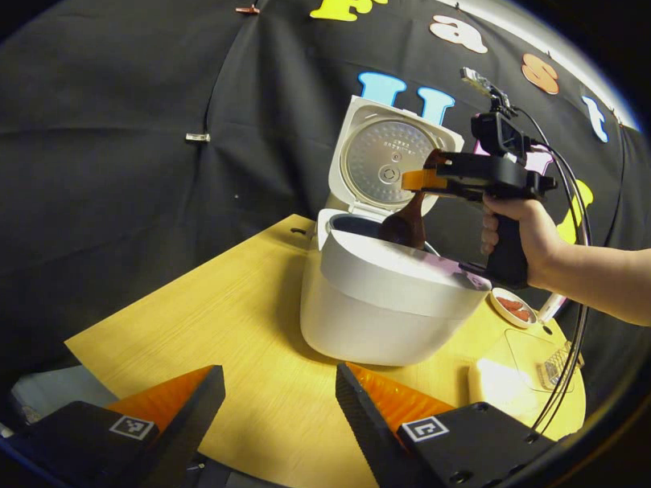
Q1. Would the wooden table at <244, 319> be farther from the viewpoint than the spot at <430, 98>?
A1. Nope.

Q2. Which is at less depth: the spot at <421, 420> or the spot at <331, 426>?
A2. spot at <421, 420>

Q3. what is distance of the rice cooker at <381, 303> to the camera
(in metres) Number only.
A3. 0.27

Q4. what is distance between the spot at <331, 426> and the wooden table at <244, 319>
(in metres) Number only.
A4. 0.21

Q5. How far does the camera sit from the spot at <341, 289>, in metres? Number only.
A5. 0.27

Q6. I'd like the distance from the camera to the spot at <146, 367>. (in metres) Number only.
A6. 0.21

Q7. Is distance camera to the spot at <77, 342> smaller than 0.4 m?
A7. Yep.

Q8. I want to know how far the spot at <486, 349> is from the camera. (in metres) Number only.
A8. 0.44

